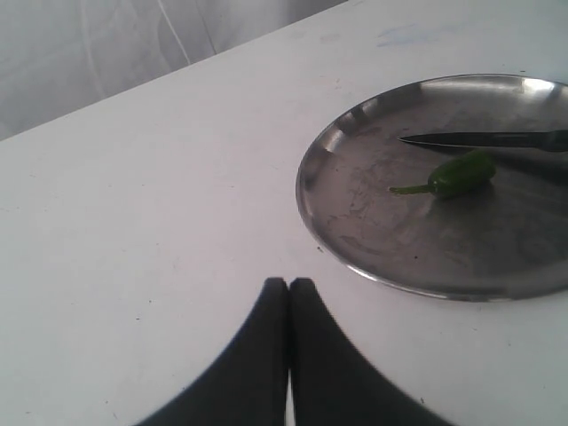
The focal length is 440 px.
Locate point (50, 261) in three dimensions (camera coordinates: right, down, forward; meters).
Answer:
(-0.194, 0.057, 0.369)

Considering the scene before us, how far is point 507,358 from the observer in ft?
0.70

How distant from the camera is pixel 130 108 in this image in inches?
23.74

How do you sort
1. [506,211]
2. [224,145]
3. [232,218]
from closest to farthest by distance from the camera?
[506,211] < [232,218] < [224,145]

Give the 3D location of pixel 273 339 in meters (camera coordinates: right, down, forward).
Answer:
(-0.002, 0.028, 0.085)

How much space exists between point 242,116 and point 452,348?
1.139ft

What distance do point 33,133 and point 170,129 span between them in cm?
23.7

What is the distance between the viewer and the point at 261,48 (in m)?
0.67

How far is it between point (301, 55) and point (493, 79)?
27.6 cm

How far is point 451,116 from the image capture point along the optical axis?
38.2 cm

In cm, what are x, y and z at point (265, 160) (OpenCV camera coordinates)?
(-1.6, -3.1, 40.9)

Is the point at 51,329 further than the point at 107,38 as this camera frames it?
No

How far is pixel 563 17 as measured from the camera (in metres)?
0.48

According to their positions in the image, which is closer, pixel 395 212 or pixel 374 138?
pixel 395 212

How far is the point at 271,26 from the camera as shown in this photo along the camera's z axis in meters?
0.74

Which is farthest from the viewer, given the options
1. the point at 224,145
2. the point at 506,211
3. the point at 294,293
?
the point at 224,145

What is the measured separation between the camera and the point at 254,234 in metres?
0.33

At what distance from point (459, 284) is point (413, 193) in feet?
0.27

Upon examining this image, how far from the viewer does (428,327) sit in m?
0.23

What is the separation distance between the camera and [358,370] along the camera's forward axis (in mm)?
74

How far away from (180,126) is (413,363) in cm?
38.7

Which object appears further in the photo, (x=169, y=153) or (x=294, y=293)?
(x=169, y=153)

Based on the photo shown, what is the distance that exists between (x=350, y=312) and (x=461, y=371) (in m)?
0.06
